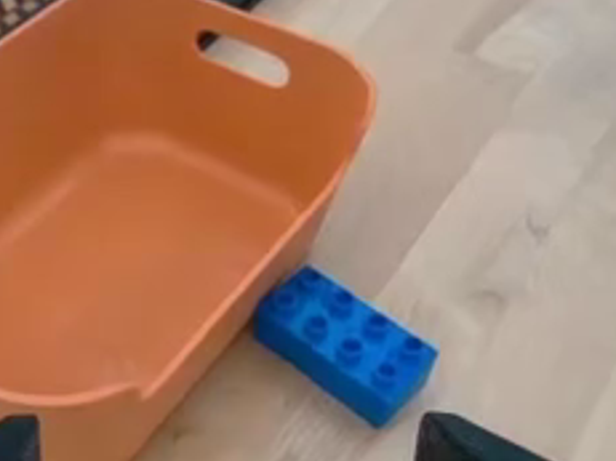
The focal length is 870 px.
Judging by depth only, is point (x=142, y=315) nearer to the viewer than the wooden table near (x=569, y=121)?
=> yes
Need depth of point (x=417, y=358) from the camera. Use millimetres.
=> around 330 mm
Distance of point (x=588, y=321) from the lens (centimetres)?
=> around 38.0 cm
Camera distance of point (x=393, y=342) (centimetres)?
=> around 33.5 cm
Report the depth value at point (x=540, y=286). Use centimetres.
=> around 39.1 cm
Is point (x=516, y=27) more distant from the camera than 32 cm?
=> yes
